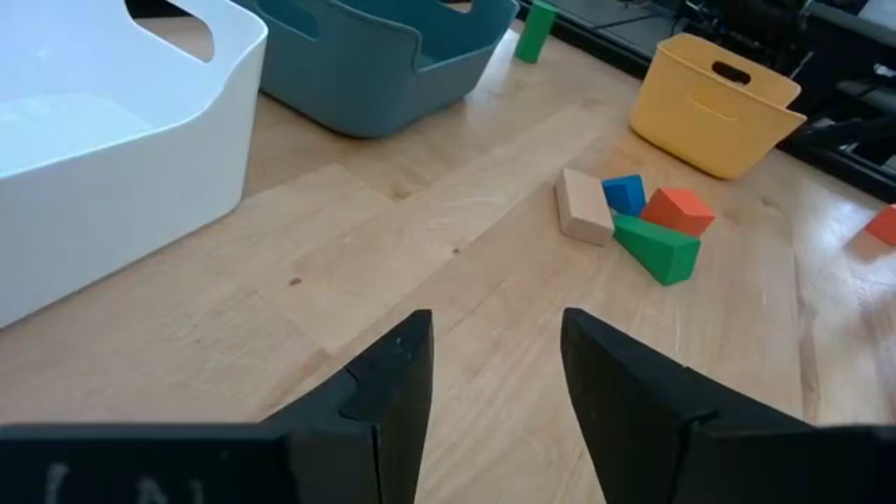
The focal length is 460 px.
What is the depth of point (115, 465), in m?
0.036
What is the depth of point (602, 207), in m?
0.289
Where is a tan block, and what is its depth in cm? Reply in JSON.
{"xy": [585, 219], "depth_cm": 27.3}
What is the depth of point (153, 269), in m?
0.173
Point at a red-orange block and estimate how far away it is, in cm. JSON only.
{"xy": [676, 209], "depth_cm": 29.0}
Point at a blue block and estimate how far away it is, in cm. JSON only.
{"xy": [623, 189], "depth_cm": 31.7}
